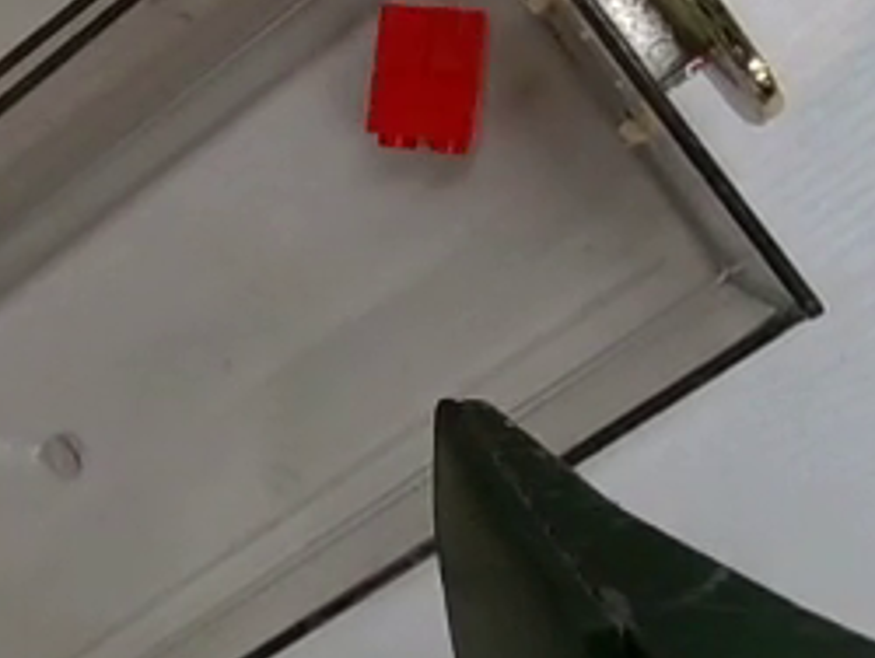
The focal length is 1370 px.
1. Is the red lego at (428, 82) small enough across to fit a 40 mm opening?
Yes.
